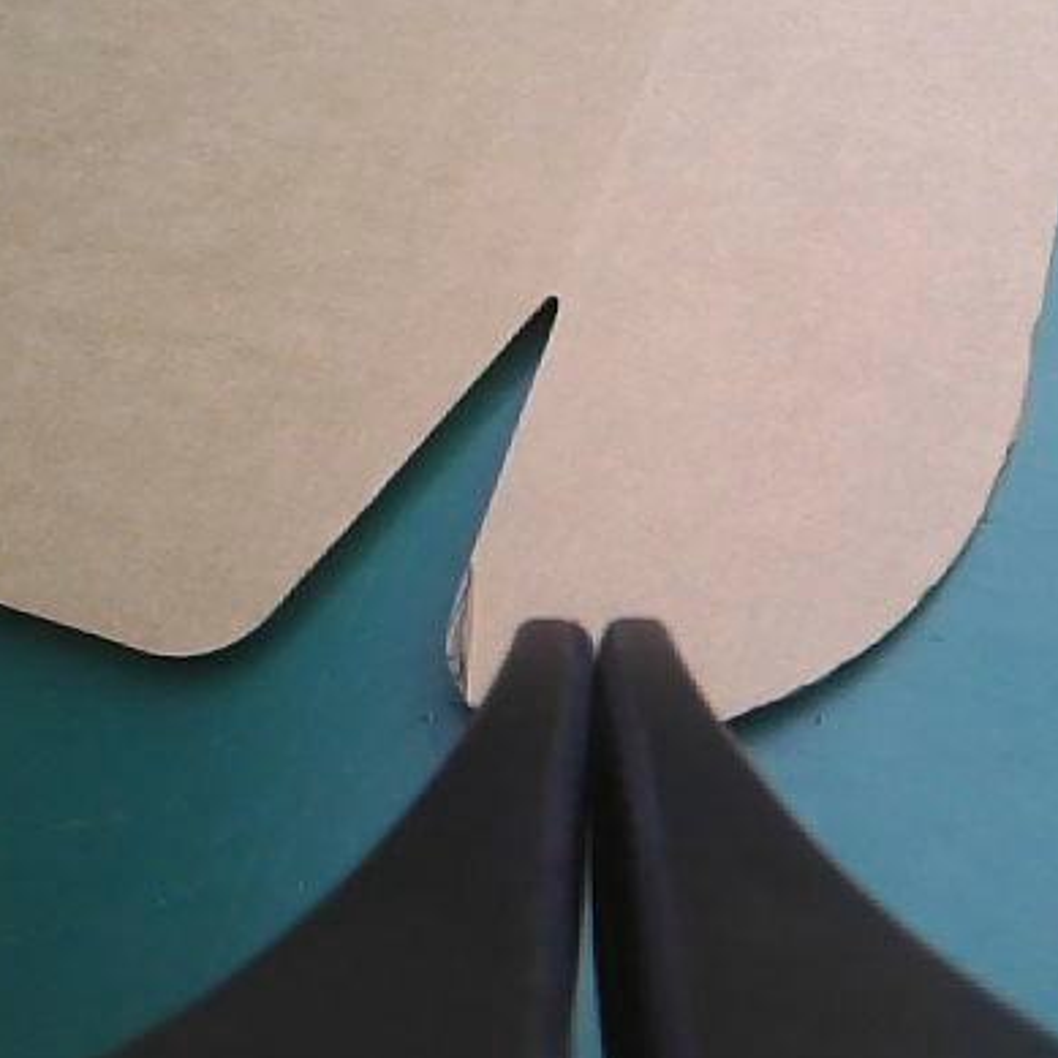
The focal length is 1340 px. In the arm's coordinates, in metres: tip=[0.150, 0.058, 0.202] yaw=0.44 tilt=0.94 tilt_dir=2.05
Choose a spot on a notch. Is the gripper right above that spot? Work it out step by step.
Notch: pixel (529, 354)
Going straight down, the gripper lands at: (617, 958)
Error right in the image ~ -0.019 m
Error up in the image ~ 0.119 m
Image right, in the arm's axes = (cos(yaw), sin(yaw)) = (cos(0.44), sin(0.44)) = (0.905, 0.426)
Image up, in the arm's axes = (-sin(yaw), cos(yaw)) = (-0.426, 0.905)
Move = error right * image right + error up * image up = -0.019 * (0.905, 0.426) + 0.119 * (-0.426, 0.905) = (-0.068, 0.100) m
Goal = tip + move = (0.150, 0.058) + (-0.068, 0.100) = (0.082, 0.158) m
Length of the move = sqrt((-0.068)**2 + 0.100**2) = 0.121 m
Lined up (within 0.02 m)? 0.121 >= 0.02, so no
